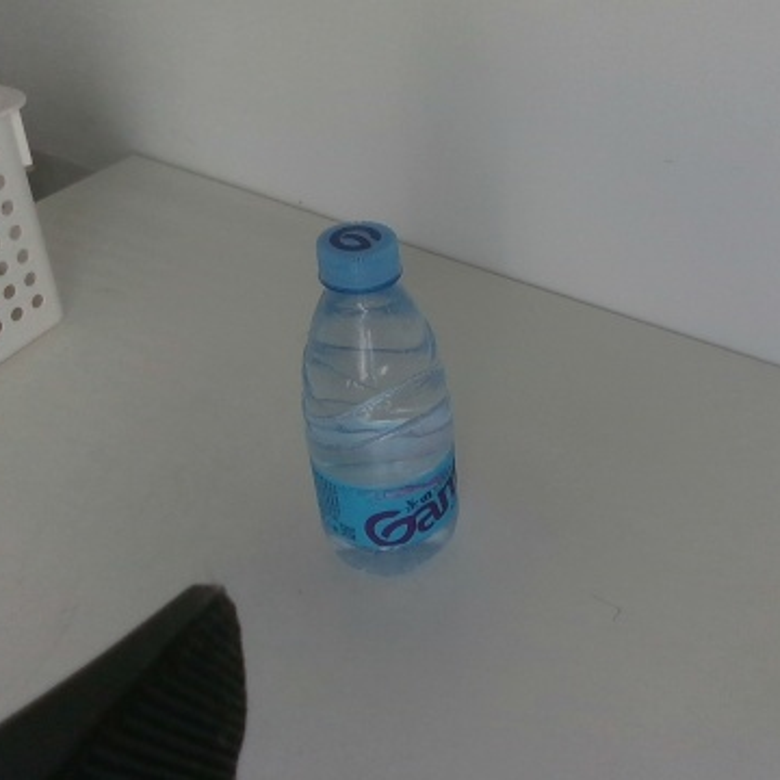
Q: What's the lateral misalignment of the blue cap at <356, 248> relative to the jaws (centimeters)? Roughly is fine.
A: 6 cm left.
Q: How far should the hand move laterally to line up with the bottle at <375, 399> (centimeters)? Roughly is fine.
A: My estimate is 5 cm left.
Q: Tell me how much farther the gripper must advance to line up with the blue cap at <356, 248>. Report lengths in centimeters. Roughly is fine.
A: Approximately 27 cm.
